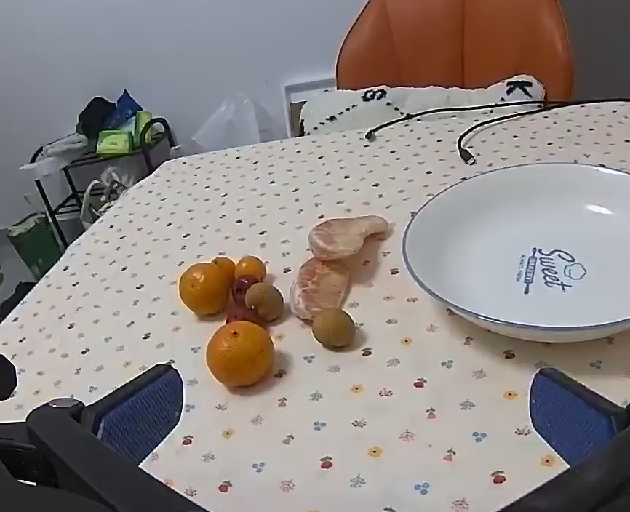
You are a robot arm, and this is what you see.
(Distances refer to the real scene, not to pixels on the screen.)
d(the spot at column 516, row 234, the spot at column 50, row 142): 2.37 meters
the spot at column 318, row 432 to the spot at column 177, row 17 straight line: 1.92 meters
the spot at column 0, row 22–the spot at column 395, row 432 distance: 2.50 meters
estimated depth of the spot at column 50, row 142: 2.26 meters
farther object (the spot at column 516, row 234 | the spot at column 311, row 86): the spot at column 311, row 86
